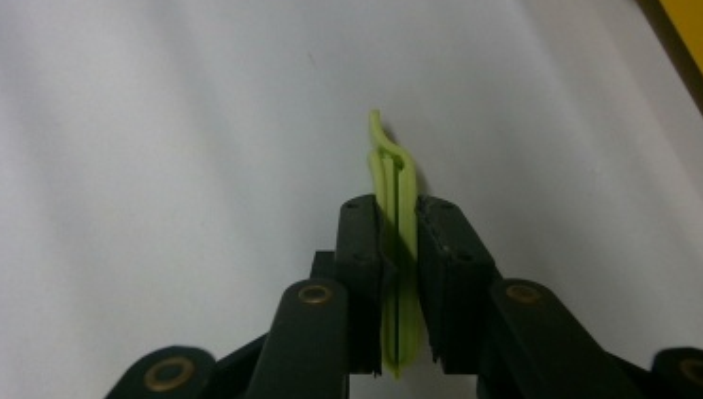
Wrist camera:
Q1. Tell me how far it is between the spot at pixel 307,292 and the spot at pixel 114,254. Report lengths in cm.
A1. 7.1 centimeters

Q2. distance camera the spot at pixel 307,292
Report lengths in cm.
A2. 7.0 centimeters

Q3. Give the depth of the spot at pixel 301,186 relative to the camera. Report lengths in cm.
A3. 11.7 centimeters

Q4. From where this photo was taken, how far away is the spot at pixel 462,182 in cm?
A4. 11.8 centimeters

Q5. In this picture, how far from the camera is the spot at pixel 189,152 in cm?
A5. 11.9 centimeters

